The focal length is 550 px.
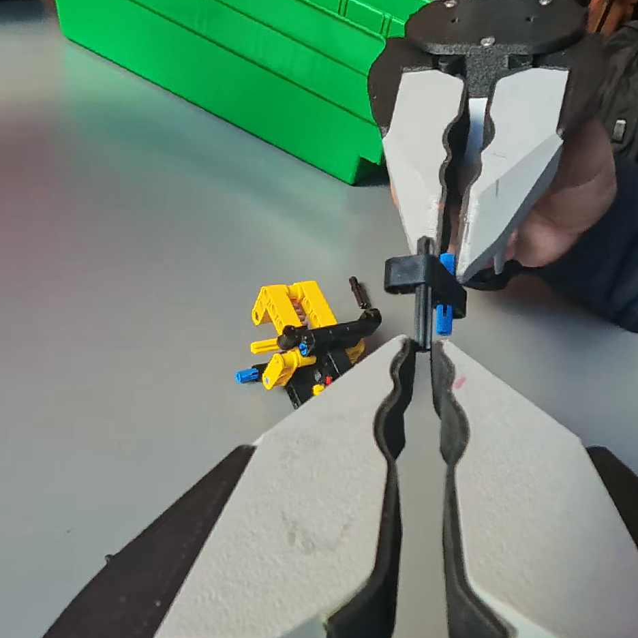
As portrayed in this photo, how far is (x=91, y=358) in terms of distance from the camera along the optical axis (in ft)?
0.80

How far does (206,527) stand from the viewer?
81mm

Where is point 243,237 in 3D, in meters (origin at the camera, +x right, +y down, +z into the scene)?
(-0.039, -0.043, 0.344)

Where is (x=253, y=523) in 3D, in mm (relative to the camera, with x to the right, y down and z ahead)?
(-9, 31, 81)

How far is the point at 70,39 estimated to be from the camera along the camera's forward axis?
508 mm

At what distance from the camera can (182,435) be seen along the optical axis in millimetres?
221

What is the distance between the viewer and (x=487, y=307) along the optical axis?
0.34 metres

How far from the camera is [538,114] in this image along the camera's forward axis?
0.618 feet

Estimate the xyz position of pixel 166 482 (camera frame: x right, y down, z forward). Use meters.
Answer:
(-0.052, 0.061, 0.203)

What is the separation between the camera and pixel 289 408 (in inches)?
9.56

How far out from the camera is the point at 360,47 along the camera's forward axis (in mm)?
373

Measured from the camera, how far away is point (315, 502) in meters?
0.08
